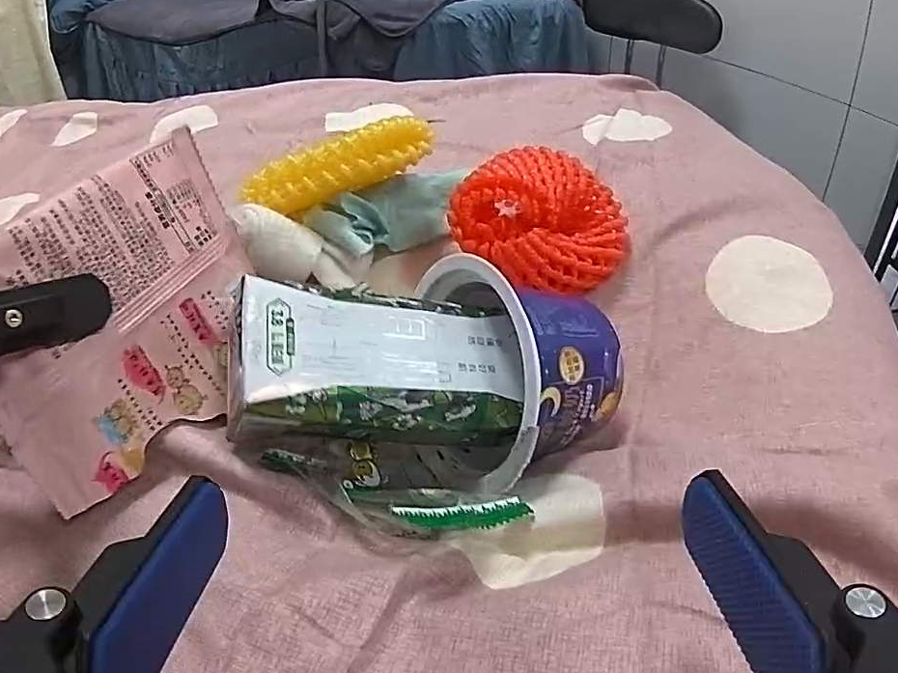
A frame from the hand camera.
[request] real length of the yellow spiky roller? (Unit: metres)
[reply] Approximately 0.097 m
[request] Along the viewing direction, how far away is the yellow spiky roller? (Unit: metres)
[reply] Approximately 0.276 m
